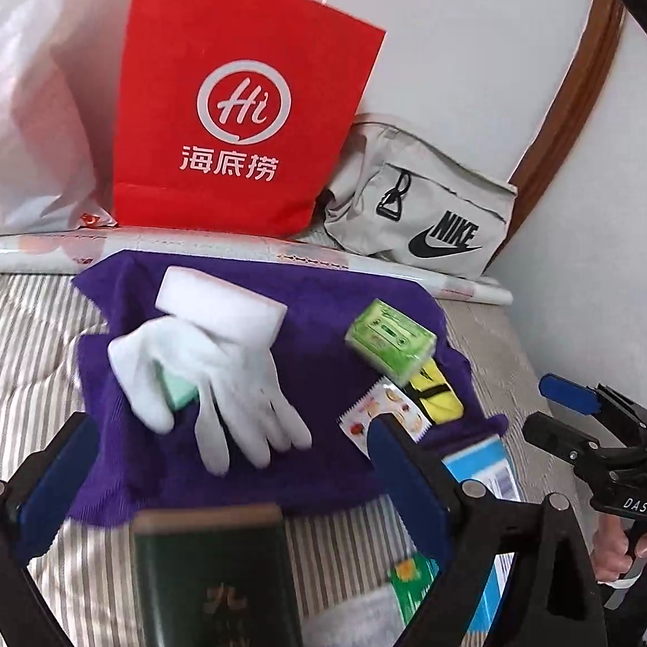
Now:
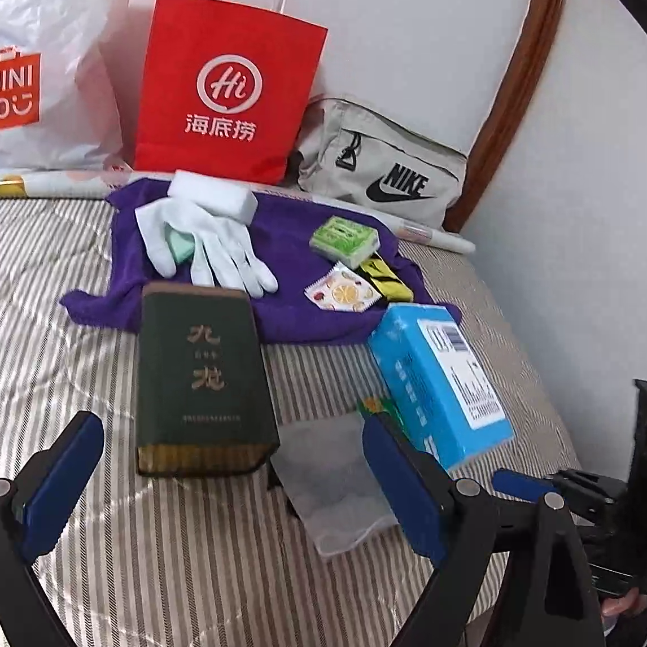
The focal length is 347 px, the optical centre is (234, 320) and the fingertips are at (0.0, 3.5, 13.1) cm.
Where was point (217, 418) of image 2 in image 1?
out of view
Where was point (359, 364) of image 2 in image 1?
[396, 518]
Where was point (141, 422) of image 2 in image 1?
out of view
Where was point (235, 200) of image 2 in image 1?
[255, 317]
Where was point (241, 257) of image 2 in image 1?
[265, 406]
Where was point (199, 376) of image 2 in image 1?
out of view
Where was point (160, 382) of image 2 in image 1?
out of view
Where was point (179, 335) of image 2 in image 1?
[193, 604]
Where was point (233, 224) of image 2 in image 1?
[252, 353]
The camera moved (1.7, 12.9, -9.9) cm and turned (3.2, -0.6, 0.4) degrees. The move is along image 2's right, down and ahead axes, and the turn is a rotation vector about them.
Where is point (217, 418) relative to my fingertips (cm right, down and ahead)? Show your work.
Same point in image 1: out of view, so can't triangulate
Depth by eye ~ 18.0 cm
Right of the camera = (x - centre x) * depth / focal length = (217 - 234) * 18.0 / 347 = -0.9 cm
Down from the camera = (y - centre y) * depth / focal length = (418 - 320) * 18.0 / 347 = 5.1 cm
Offset = (right, down, depth) - fingertips = (-0.9, 5.1, 18.0) - (0.0, 3.5, 13.1) = (-0.9, 1.6, 4.9) cm
Is that point where the fingertips would close? no
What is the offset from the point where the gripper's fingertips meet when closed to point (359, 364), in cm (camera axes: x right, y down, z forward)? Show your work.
Same point in image 1: (396, 518)
Lens distortion: too large to triangulate
Depth by eye ~ 32.1 cm
Right of the camera ~ 12.2 cm
Down from the camera ~ 4.4 cm
Offset = (right, down, depth) - fingertips = (12.2, 4.4, 32.1) - (0.0, 3.5, 13.1) = (12.2, 0.9, 19.0) cm
Is that point where the fingertips would close? no
